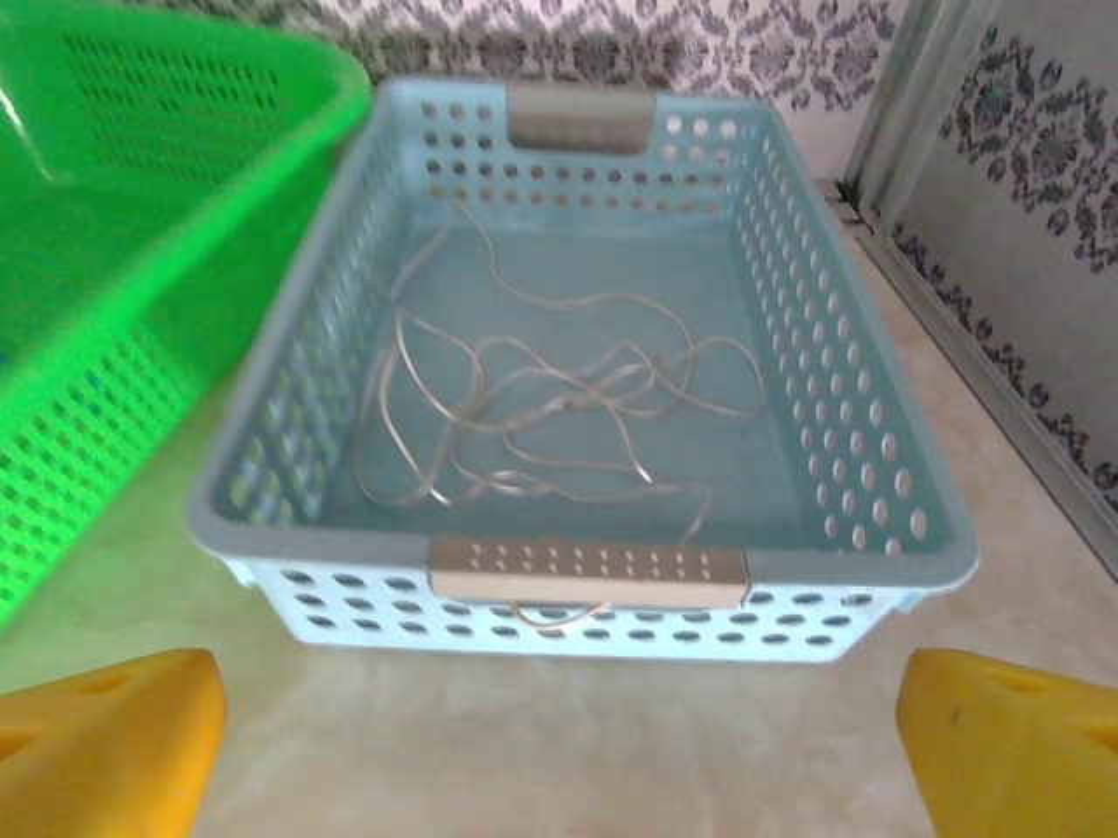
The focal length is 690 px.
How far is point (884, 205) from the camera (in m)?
0.50
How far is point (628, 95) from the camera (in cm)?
36.1
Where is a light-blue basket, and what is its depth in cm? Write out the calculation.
Location: (874, 526)
Edge pixels: (251, 356), (909, 387)
Span in pixels = √((909 - 251)² + (387 - 356)²) = 659 px
Real span ≈ 20.7 cm
Distance from the camera = focal length · real span / span in pixels = 690 · 20.7 / 659 = 21.7 cm
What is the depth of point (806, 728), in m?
0.23
